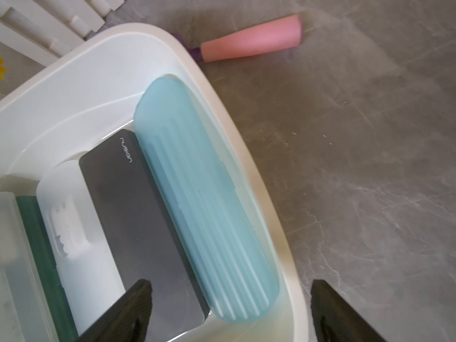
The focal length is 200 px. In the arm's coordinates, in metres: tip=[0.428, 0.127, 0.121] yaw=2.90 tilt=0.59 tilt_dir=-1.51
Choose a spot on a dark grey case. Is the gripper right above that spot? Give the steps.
Dark grey case: pixel (144, 241)
Going straight down, the gripper lands at: (245, 251)
Gap right in the picture ≈ -0.105 m
Gap up in the picture ≈ -0.001 m
Picture right, in the arm's axes = (cos(yaw), sin(yaw)) = (cos(2.90), sin(2.90)) = (-0.971, 0.239)
Picture up, in the arm's axes = (-sin(yaw), cos(yaw)) = (-0.239, -0.971)
Move = gap right × picture right + gap up × picture up = -0.105 × (-0.971, 0.239) + (-0.001) × (-0.239, -0.971) = (0.102, -0.024) m
New position = tip + move = (0.428, 0.127) + (0.102, -0.024) = (0.530, 0.103) m
Length of the move = √(0.102² + (-0.024)²) = 0.105 m
Lined up (within 0.02 m)? 0.105 ≥ 0.02, so no
